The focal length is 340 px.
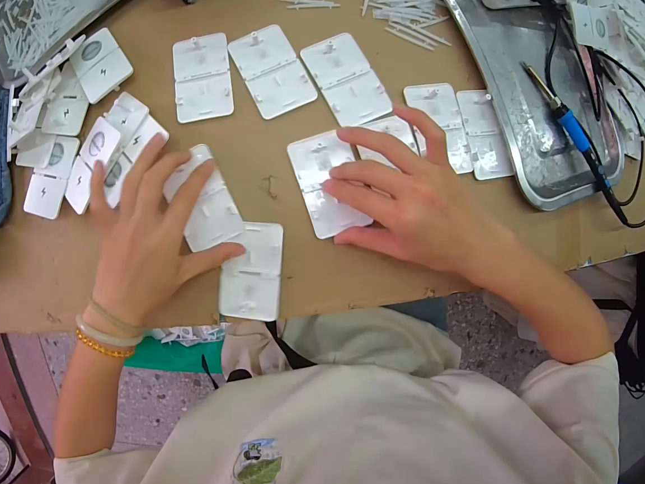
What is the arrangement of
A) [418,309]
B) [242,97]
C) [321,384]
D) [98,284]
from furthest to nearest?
[418,309] → [321,384] → [242,97] → [98,284]

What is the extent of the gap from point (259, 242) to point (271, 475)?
19.6 cm

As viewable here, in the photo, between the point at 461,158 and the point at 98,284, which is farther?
the point at 461,158

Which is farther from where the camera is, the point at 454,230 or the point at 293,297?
the point at 293,297

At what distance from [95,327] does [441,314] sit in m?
0.454

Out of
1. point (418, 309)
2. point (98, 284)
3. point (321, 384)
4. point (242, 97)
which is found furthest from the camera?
point (418, 309)

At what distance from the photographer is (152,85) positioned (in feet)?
0.890

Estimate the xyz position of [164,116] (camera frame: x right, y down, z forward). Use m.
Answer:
(-0.140, -0.118, 0.275)

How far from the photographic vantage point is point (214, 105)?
0.914 ft

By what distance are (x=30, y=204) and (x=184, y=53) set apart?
221 millimetres

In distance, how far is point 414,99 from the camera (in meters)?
0.291

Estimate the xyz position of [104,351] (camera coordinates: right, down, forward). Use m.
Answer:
(-0.176, 0.090, 0.229)

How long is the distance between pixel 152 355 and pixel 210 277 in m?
0.834

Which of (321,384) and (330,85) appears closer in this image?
(330,85)

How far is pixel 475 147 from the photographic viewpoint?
0.984ft

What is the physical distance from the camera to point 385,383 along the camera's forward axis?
1.050 ft

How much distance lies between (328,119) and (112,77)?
0.678 ft

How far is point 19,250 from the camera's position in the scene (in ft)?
0.900

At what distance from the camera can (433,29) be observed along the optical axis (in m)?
0.289

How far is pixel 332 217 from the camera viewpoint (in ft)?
0.964

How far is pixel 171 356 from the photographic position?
960mm

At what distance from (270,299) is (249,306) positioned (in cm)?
2.1

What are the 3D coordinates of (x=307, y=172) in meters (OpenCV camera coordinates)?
(-0.012, -0.059, 0.292)
